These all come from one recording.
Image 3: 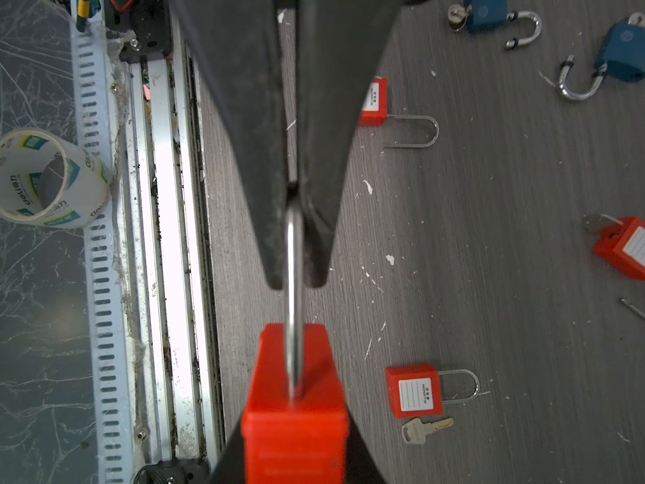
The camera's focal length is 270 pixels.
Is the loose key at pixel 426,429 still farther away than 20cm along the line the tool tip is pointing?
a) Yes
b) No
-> b) No
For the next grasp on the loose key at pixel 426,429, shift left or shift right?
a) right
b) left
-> a) right
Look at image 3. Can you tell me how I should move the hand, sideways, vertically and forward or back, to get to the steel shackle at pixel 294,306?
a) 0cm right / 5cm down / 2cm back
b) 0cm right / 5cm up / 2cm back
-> b) 0cm right / 5cm up / 2cm back
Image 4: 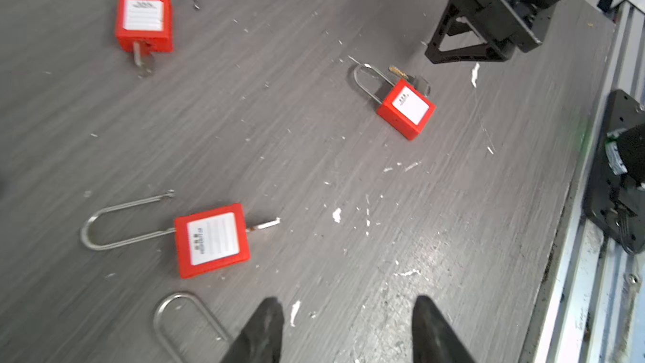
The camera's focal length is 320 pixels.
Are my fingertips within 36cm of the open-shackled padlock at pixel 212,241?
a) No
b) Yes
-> b) Yes
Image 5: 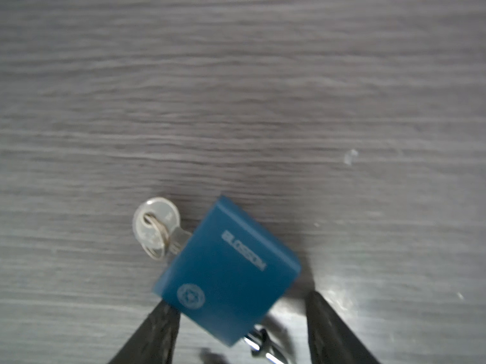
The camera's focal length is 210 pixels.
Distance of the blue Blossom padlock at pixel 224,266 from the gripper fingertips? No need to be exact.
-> 3cm.
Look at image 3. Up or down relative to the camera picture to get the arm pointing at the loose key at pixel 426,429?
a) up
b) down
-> b) down
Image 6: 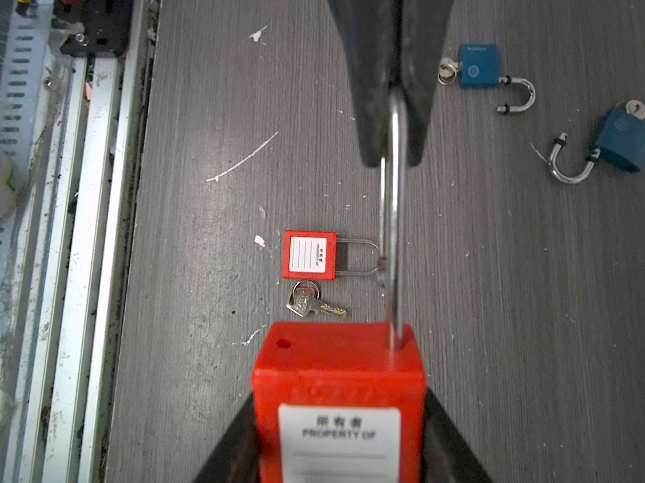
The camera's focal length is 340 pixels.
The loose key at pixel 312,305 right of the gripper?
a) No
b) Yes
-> a) No
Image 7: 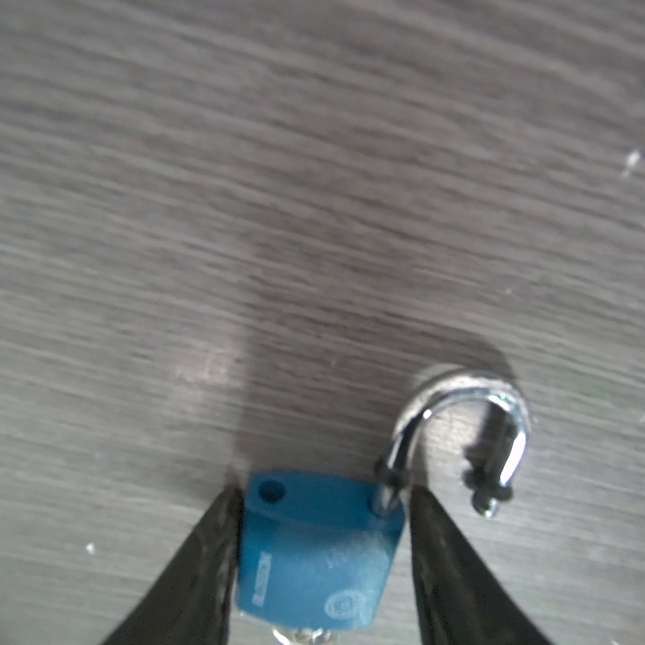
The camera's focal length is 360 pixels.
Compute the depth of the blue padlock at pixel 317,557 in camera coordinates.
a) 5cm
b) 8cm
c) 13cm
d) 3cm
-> b) 8cm
